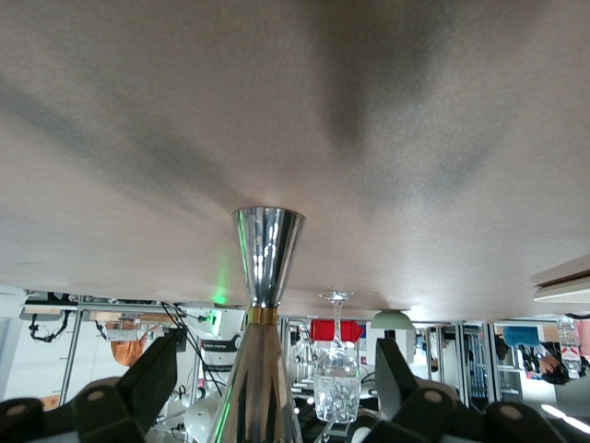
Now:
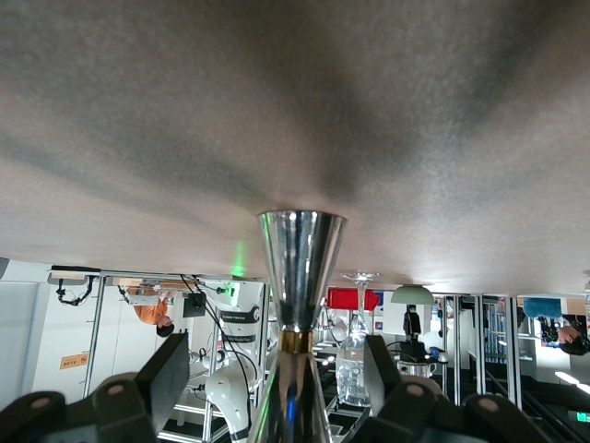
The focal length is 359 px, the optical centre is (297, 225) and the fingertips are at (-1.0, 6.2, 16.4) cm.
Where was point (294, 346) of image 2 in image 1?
[261, 319]
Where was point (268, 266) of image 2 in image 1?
[242, 262]
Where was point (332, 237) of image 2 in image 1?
[293, 228]
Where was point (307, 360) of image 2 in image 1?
[275, 335]
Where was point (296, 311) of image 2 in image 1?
[262, 289]
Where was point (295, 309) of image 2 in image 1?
[262, 288]
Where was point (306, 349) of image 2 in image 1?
[271, 321]
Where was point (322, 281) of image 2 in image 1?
[285, 264]
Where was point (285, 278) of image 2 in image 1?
[254, 262]
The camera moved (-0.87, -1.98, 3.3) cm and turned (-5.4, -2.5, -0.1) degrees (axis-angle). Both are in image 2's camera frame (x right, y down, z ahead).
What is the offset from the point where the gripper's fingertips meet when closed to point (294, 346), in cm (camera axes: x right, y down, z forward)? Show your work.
Same point in image 1: (261, 319)
Lens distortion: small
Corrected for the turn = (261, 319) rotated by (5.4, 2.5, 0.1) degrees = (277, 283)
Parallax in y = 283 - 346 = -63 px
Pixels from centre = 283 - 225 = 58 px
Depth = (focal length * move down - pixels from centre * move ahead) / parallax = (359 * (-1.98) - 58 * 3.3) / (-63) = (-710.82 - 191.4) / (-63) = -902.22 / (-63) = 14.3 cm
Right of the camera = (x - centre x) * depth / focal length = (294 - 297) * 14.3 / 359 = -0.1 cm
Down from the camera = (y - centre y) * depth / focal length = (346 - 225) * 14.3 / 359 = 4.8 cm
From the fingertips = (right, down, depth) - fingertips = (-0.1, 4.8, 14.3) - (-1.0, 6.2, 16.4) = (0.9, -1.4, -2.1) cm
Between the fingers? maybe
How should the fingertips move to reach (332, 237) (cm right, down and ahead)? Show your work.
Same point in image 1: (293, 228)
Lens distortion: small
Corrected for the turn = (293, 228) rotated by (5.4, 2.5, 0.1) degrees = (309, 194)
Parallax in y = 194 - 237 = -43 px
Pixels from centre = 194 - 225 = -31 px
Depth = (focal length * move down - pixels from centre * move ahead) / parallax = (359 * (-1.98) - (-31) * 3.3) / (-43) = (-710.82 - (-102.3)) / (-43) = -608.52 / (-43) = 14.2 cm
Right of the camera = (x - centre x) * depth / focal length = (332 - 297) * 14.2 / 359 = 1.4 cm
Down from the camera = (y - centre y) * depth / focal length = (237 - 225) * 14.2 / 359 = 0.5 cm
From the fingertips = (right, down, depth) - fingertips = (1.4, 0.5, 14.2) - (-1.0, 6.2, 16.4) = (2.4, -5.7, -2.2) cm
Between the fingers? no
